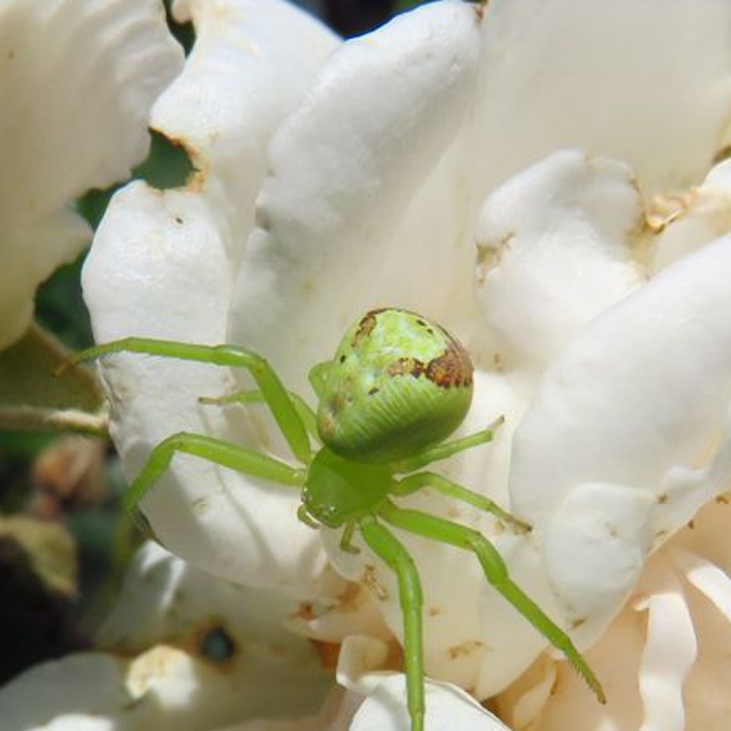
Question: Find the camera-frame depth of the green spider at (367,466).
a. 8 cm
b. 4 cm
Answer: a

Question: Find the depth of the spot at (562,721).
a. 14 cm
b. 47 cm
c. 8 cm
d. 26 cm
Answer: c

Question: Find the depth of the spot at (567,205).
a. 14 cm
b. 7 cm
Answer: b

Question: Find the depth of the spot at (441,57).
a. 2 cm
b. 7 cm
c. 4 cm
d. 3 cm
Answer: b

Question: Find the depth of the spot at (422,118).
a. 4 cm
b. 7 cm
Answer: b

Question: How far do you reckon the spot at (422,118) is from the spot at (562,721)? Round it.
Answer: 2 cm.

